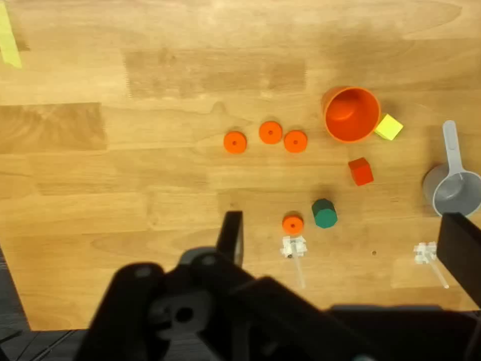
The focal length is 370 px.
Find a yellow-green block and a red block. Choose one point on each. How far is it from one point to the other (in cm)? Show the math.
Yellow-green block: at (389, 127), depth ~ 56.9 cm
Red block: at (360, 167), depth ~ 58.9 cm
Offset across the image ~ 7.3 cm
Depth offset = 58.9 - 56.9 = 2.0 cm
Straight-line distance = sqrt(offset across the image**2 + depth offset**2) = sqrt(7.3**2 + 2.0**2) = 7.6 cm
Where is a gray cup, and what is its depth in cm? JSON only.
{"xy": [453, 186], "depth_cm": 63.3}
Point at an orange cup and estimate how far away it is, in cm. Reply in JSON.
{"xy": [348, 103], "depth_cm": 57.2}
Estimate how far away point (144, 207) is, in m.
0.634
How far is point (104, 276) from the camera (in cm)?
68.6
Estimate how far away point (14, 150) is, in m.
0.584
